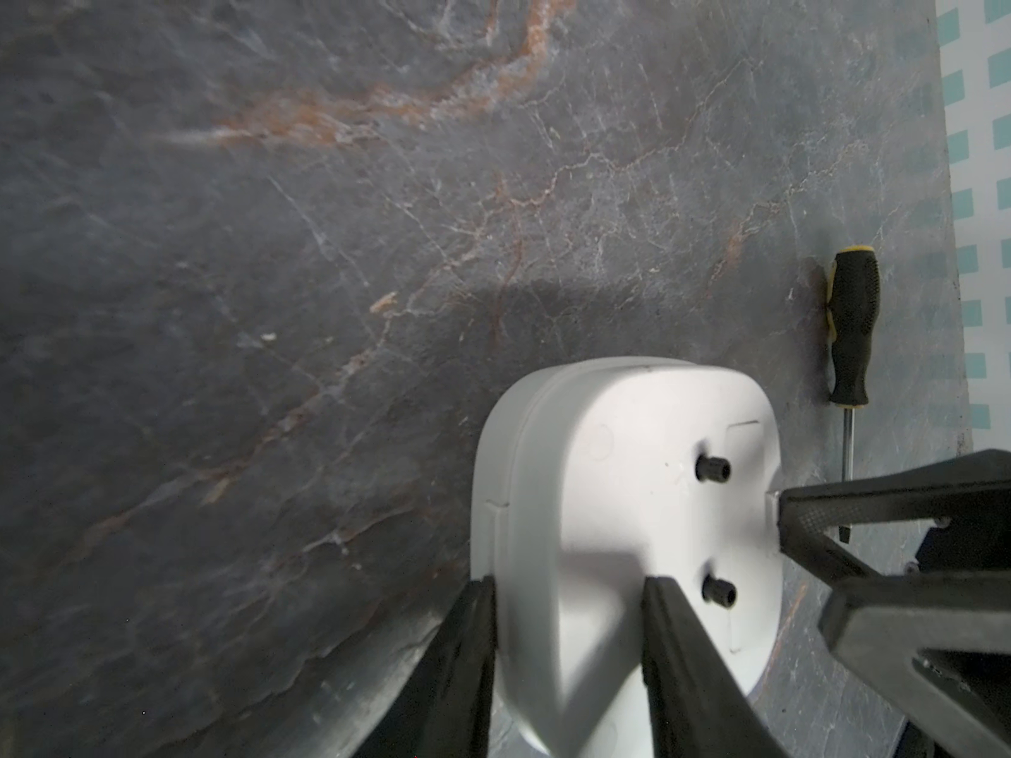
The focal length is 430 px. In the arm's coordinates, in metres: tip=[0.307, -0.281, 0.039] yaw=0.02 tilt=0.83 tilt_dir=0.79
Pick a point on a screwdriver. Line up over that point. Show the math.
Screwdriver: at (852, 328)
Where the gripper would land: (564, 608)
Error right in the image ~ 0.201 m
Error up in the image ~ 0.078 m
Image right, in the arm's axes = (cos(yaw), sin(yaw)) = (cos(0.02), sin(0.02)) = (1.000, 0.020)
Image up, in the arm's axes = (-sin(yaw), cos(yaw)) = (-0.020, 1.000)
Move = error right * image right + error up * image up = 0.201 * (1.000, 0.020) + 0.078 * (-0.020, 1.000) = (0.199, 0.082) m
Target = tip + move = (0.307, -0.281) + (0.199, 0.082) = (0.506, -0.199) m
Distance to move = sqrt(0.199**2 + 0.082**2) = 0.215 m
Lined up to begin with (within 0.02 m)? 0.215 >= 0.02, so no
